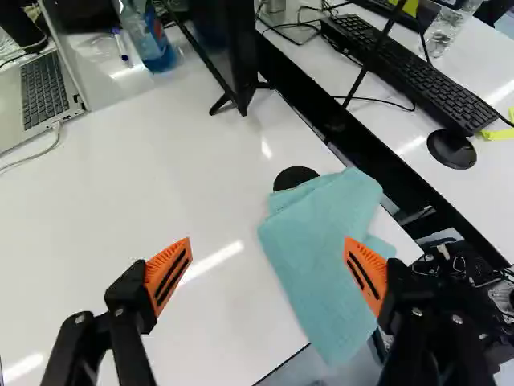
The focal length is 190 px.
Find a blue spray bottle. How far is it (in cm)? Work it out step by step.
Position in the image: (149, 37)
Opposite edges: (131, 40), (162, 26)
Apparent size = √((162 − 131)² + (40 − 26)²) = 34 px
True size ≈ 7.5 cm
Depth = focal length × true size ÷ apparent size = 190 × 7.5 ÷ 34 = 41.9 cm
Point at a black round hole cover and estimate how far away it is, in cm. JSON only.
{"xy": [295, 178], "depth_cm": 33.7}
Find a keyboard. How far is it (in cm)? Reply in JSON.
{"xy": [402, 68], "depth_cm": 40.0}
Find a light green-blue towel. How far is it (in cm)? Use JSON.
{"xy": [316, 256], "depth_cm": 26.8}
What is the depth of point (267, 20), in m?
0.51
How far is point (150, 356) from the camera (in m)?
0.24
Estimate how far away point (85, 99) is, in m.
0.39
